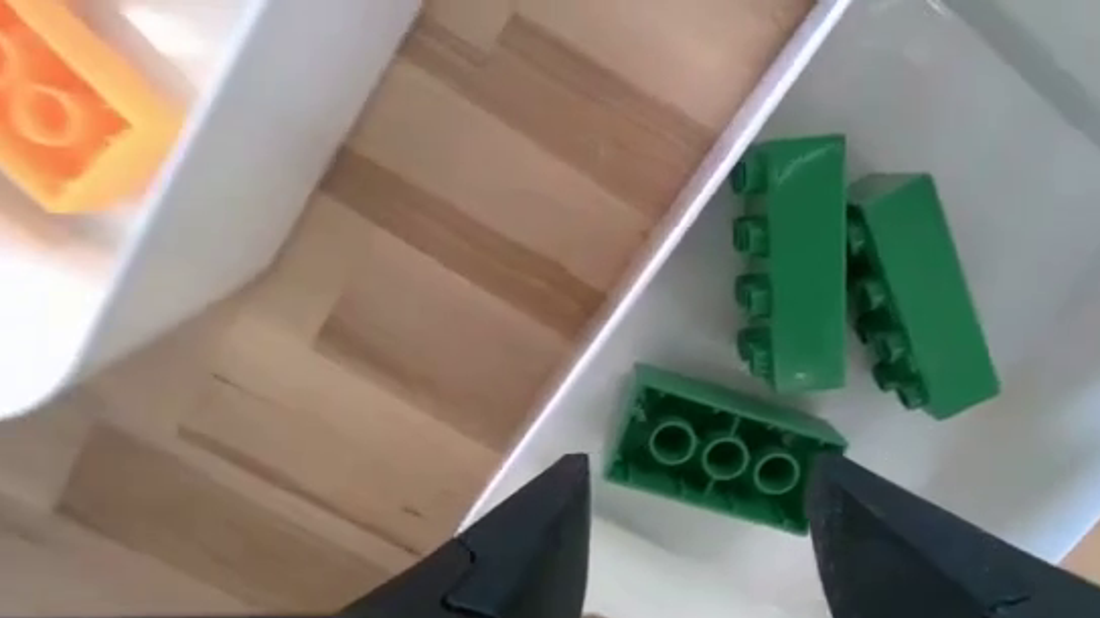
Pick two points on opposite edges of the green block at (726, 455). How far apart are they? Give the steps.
Real size ≈ 3.5 cm
Opposite edges: (711, 506), (744, 395)
Size in the image = √((744 - 711)² + (506 - 395)²) = 116 px
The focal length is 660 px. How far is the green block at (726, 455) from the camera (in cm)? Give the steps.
Distance from the camera = focal length · real size / size in the image = 660 · 3.5 / 116 = 19.9 cm
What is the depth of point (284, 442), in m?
0.208
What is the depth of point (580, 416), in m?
0.212
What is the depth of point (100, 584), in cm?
21.5
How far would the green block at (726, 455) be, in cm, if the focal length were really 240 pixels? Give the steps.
Distance from the camera = focal length · real size / size in the image = 240 · 3.5 / 116 = 7.2 cm
